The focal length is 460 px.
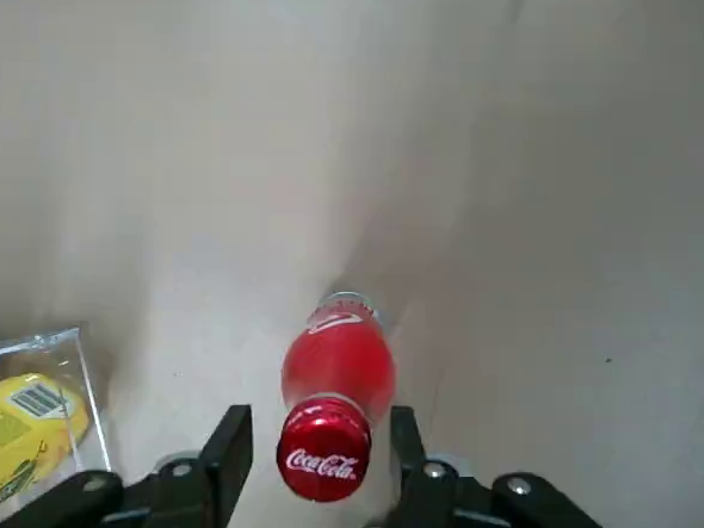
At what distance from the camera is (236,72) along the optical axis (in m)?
0.304

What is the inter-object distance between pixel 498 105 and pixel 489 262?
102 millimetres

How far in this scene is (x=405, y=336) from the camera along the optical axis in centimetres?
31.4

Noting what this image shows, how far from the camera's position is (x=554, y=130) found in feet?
0.994

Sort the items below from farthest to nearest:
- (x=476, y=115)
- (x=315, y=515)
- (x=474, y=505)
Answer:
(x=315, y=515)
(x=476, y=115)
(x=474, y=505)

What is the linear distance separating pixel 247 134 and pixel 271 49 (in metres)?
0.056

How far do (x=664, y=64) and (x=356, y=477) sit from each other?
1.052 feet

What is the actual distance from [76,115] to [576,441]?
1.335ft

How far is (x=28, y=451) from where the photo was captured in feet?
0.850

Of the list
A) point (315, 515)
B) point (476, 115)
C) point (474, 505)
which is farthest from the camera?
point (315, 515)

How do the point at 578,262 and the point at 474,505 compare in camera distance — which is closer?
the point at 474,505

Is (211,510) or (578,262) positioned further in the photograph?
(578,262)

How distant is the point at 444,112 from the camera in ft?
0.996

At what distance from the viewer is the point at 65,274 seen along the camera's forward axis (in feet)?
1.035

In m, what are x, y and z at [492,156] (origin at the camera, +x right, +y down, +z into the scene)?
(0.092, -0.070, 0.305)

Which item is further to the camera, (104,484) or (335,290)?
(335,290)

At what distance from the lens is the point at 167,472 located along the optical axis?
0.104 metres

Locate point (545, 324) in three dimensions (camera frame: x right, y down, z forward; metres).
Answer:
(0.131, 0.041, 0.312)

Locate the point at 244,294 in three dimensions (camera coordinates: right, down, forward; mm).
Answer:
(-73, 21, 314)

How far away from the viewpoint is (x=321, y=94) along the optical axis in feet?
0.998

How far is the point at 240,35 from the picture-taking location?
303 mm

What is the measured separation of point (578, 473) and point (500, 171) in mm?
217

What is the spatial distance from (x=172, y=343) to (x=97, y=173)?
0.414ft
